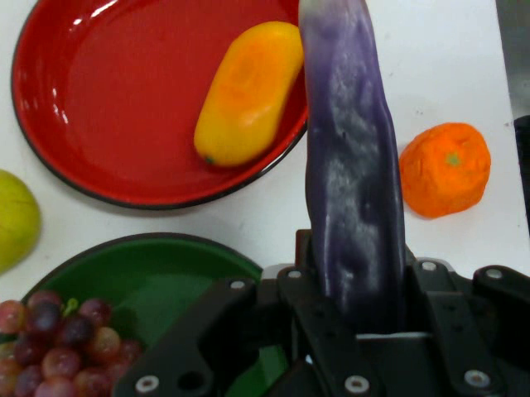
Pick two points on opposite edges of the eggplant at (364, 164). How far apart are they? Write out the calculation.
Real size ≈ 2.9 cm
Edges: (306, 170), (398, 161)
Size in the image = √((398 - 306)² + (170 - 161)²) = 92 px
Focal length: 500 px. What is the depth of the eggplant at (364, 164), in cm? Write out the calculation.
Distance = focal length · real size / size in the image = 500 · 2.9 / 92 = 15.8 cm
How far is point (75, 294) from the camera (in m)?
0.34
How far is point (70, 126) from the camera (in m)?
0.40
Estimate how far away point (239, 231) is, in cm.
38.2
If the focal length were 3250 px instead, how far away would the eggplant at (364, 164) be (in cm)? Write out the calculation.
Distance = focal length · real size / size in the image = 3250 · 2.9 / 92 = 102.4 cm
